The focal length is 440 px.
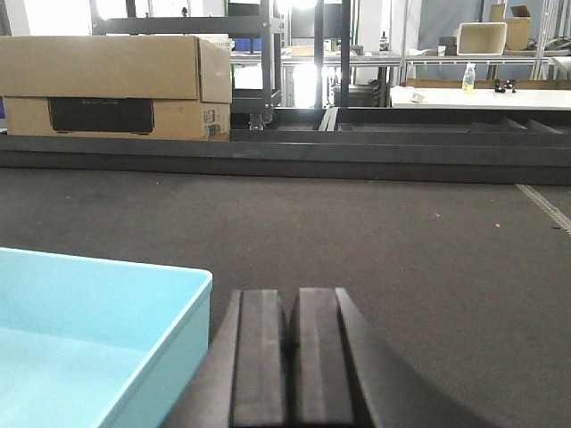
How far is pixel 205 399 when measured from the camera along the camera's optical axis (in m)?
0.076

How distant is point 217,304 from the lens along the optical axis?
545 millimetres

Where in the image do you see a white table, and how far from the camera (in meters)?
(482, 94), 2.290 meters

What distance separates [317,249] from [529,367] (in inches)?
12.56

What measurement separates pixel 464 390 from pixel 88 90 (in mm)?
963

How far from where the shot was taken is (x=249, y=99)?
1685 mm

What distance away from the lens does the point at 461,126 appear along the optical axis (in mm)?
1722

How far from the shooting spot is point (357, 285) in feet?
1.910

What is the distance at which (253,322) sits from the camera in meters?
0.096

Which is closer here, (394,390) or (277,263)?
(394,390)

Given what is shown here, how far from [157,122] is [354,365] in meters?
1.016

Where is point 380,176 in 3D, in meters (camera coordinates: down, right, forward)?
(-0.048, 0.209, 0.961)

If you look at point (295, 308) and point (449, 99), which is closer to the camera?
point (295, 308)

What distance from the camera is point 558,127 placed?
1650mm

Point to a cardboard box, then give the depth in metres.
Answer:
(111, 85), 1.007 metres

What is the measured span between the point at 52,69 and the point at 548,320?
1.063 meters

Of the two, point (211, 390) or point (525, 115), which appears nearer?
point (211, 390)

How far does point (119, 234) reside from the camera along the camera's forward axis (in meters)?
0.740

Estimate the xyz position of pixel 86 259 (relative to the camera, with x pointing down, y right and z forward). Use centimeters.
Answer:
(6.1, -20.1, 45.1)
